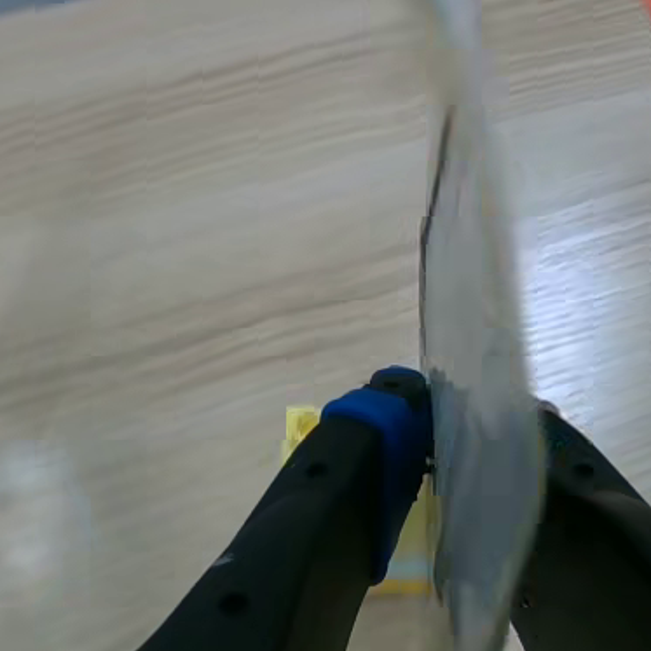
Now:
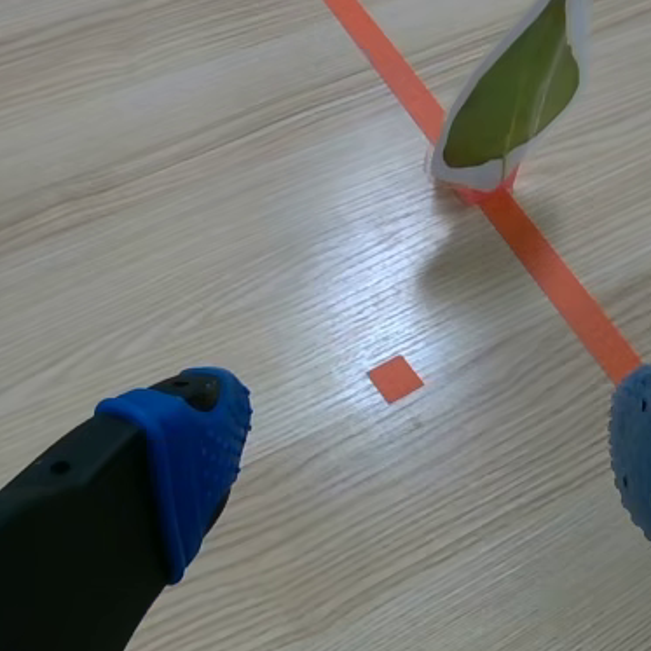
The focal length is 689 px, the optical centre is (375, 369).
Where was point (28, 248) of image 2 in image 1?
[224, 382]
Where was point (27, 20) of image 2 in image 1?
[262, 40]
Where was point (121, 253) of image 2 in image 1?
hidden
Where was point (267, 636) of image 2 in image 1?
out of view
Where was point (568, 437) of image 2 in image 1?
out of view
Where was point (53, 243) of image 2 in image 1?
[260, 378]
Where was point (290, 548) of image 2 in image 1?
out of view
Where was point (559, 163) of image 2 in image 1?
out of view
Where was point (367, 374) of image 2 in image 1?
out of view
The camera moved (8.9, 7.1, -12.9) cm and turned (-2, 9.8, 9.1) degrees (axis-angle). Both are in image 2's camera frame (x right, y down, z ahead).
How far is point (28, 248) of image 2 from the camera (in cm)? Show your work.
In image 1: (224, 382)
Lens distortion: small
With the camera's turn undone = (224, 382) rotated by (2, -9.8, -9.1) degrees = (97, 393)
Disparity in y = 393 - 248 = 145 px
Pixels from centre = 393 - 369 = 24 px
Depth = (focal length · move down - pixels from centre · move ahead) / disparity = (689 · 7.1 - 24 · (-12.9)) / 145 = (4891.9 - (-309.6)) / 145 = 5201.5 / 145 = 35.9 cm
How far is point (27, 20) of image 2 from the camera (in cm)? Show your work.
In image 1: (262, 40)
Lens distortion: too large to triangulate
Depth by eye ≈ 42.8 cm
